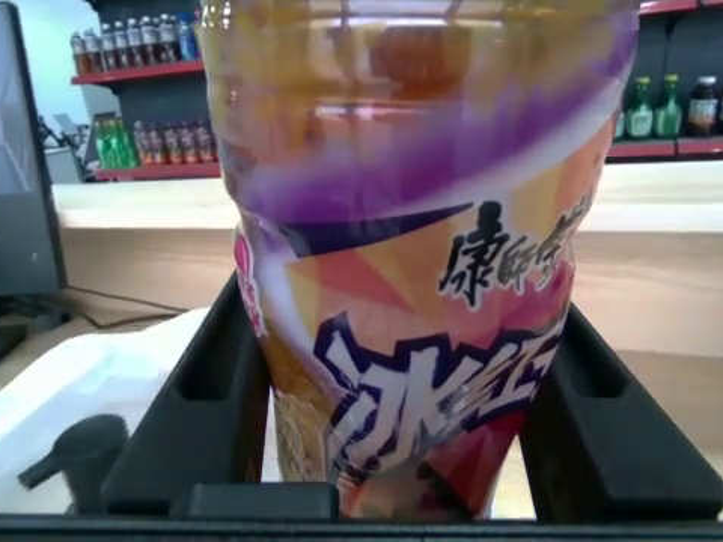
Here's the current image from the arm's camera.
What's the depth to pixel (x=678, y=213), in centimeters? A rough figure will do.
33
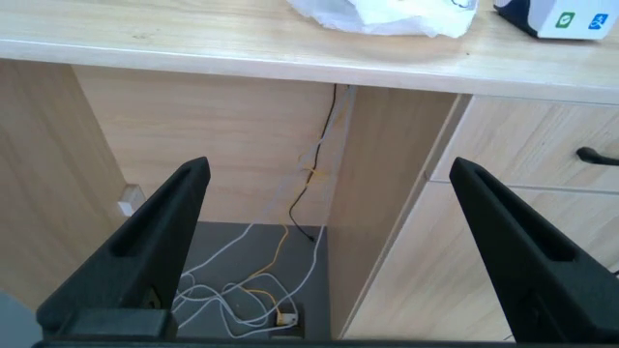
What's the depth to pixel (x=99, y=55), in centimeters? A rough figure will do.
28
